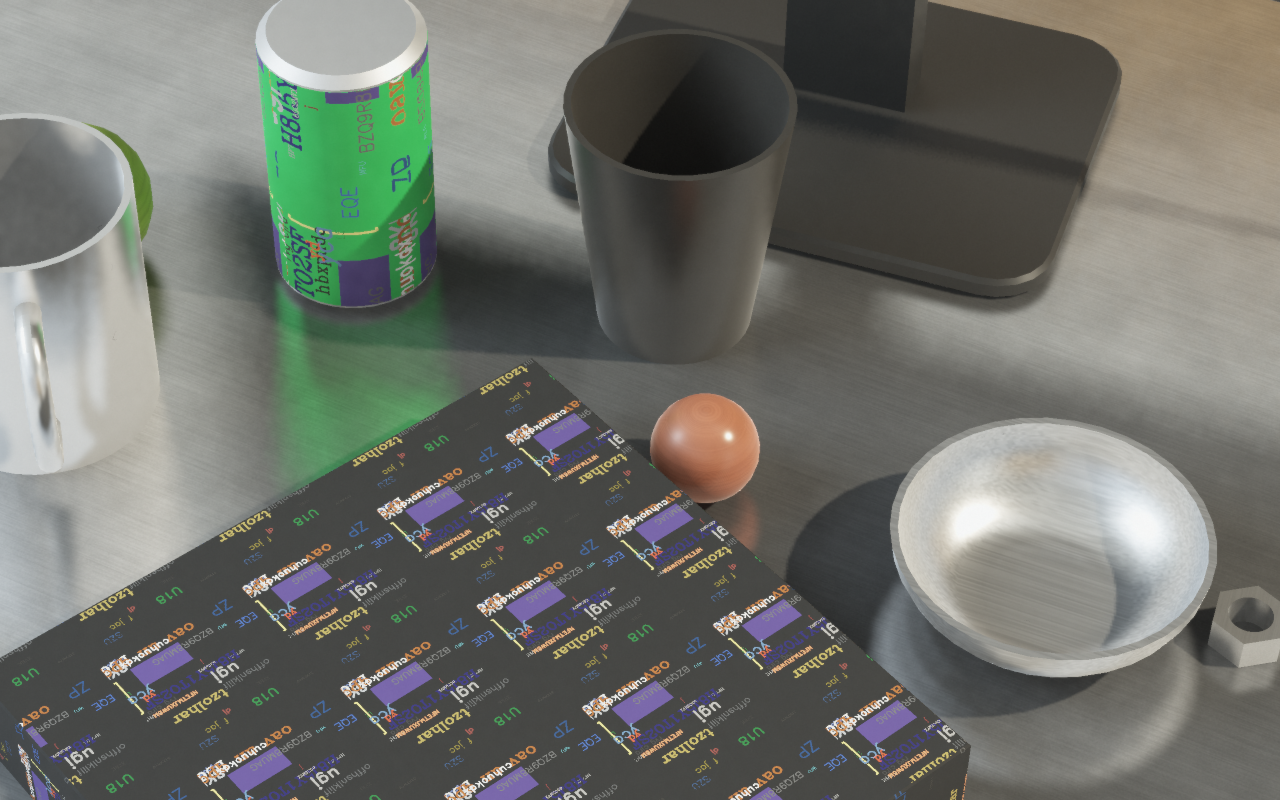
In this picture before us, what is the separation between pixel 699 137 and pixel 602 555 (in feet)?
0.689

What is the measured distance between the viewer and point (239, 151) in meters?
1.344

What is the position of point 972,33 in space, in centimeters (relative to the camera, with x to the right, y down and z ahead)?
(14.7, -16.2, 139.0)

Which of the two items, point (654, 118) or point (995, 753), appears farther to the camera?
point (654, 118)

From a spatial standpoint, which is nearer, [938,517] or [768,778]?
[768,778]

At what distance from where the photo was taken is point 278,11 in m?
1.216

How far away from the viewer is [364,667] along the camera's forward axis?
1.090 m

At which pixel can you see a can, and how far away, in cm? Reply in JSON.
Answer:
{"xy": [348, 147], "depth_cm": 121.0}

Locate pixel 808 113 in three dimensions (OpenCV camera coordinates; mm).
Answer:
(72, -123, 1351)

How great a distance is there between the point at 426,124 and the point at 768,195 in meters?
0.140

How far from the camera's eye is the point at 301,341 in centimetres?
126.3

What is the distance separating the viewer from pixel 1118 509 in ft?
3.895

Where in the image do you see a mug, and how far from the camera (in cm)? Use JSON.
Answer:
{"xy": [70, 300], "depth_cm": 115.4}

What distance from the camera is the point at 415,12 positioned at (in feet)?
3.999

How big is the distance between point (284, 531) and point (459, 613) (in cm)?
7.5

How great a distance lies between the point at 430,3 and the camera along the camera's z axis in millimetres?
1416

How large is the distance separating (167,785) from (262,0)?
47.6 centimetres

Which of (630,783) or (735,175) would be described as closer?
(630,783)

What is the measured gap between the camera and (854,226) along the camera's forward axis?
51.20 inches
